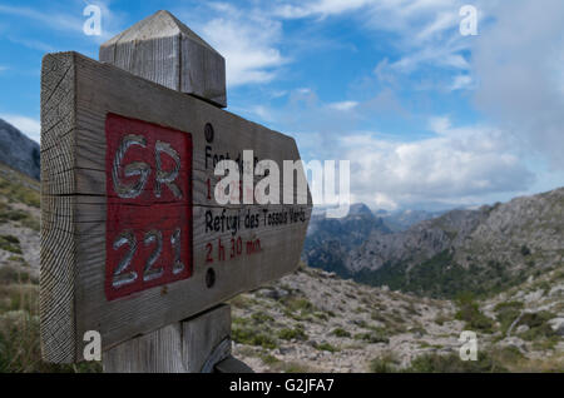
Prompt: Which object has the greater depth, the wooden post at <204, 81> or the wooden signpost at <153, 204>?
Response: Between the wooden post at <204, 81> and the wooden signpost at <153, 204>, the one lying at greater depth is the wooden post.

Prompt: Between the pointed post cap at <169, 58> and the weathered wood plank at <94, 203>, what's closest to the camera?
Response: From the camera's viewpoint, the closer of the pointed post cap at <169, 58> and the weathered wood plank at <94, 203> is the weathered wood plank.

